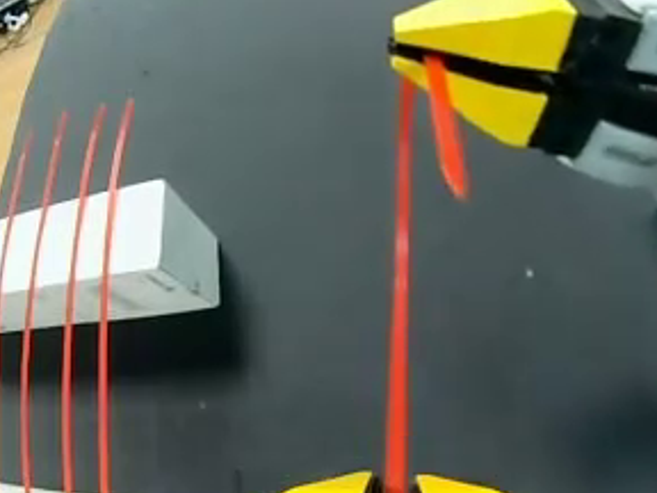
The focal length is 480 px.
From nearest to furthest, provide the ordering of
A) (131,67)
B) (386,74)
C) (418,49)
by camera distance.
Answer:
(418,49) < (386,74) < (131,67)

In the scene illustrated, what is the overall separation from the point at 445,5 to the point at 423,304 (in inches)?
10.84

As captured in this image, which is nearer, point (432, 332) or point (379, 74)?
point (432, 332)

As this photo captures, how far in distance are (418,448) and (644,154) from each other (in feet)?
0.875

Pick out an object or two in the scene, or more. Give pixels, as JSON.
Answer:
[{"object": "tape", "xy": [402, 325]}]

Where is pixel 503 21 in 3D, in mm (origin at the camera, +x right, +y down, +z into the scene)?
(43, -59, 109)

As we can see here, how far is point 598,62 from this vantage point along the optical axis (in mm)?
113

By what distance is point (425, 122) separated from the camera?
421 millimetres

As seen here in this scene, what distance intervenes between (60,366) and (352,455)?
0.279 m

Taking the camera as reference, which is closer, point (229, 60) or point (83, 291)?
point (83, 291)

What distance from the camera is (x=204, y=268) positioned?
36.8 cm

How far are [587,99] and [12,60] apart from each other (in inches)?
99.93

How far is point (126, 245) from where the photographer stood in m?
0.296

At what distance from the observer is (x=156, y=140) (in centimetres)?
46.0

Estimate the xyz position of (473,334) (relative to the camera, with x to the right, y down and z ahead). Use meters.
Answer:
(0.109, 0.067, 0.351)

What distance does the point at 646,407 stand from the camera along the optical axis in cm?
30.7

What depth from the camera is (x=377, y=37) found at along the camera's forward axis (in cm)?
46.5

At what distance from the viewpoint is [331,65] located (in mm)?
459
